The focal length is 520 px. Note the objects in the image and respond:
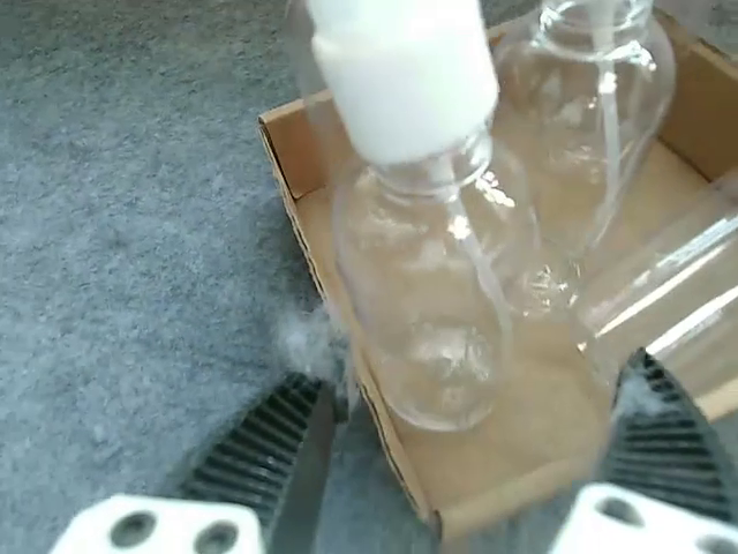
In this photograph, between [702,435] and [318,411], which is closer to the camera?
[702,435]

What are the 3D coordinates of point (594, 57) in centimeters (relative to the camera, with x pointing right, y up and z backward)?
(5.1, 5.0, -11.9)

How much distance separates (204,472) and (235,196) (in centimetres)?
16.1

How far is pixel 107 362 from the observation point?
191mm

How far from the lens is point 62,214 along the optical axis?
0.237 meters

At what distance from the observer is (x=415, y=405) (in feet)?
0.506

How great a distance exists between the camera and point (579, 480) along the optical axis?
11.1 cm

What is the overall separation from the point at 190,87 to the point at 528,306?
211mm

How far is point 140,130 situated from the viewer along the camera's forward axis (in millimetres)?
263

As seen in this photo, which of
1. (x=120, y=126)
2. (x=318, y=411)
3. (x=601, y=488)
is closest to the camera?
(x=601, y=488)

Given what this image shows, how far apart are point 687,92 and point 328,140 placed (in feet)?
0.437

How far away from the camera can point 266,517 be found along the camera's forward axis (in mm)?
78

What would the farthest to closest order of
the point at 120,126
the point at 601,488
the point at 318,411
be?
1. the point at 120,126
2. the point at 318,411
3. the point at 601,488

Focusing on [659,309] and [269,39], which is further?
[269,39]

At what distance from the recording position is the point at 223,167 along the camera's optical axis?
240 millimetres

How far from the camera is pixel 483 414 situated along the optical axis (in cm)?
16.0

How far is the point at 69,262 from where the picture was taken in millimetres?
220

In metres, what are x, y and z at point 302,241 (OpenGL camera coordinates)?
(-0.020, 0.011, -0.160)

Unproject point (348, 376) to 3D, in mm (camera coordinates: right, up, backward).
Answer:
(-4, -22, -115)

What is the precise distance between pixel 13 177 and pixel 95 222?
0.064 m

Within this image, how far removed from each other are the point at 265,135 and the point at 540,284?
0.366 ft

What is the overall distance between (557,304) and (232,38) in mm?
236
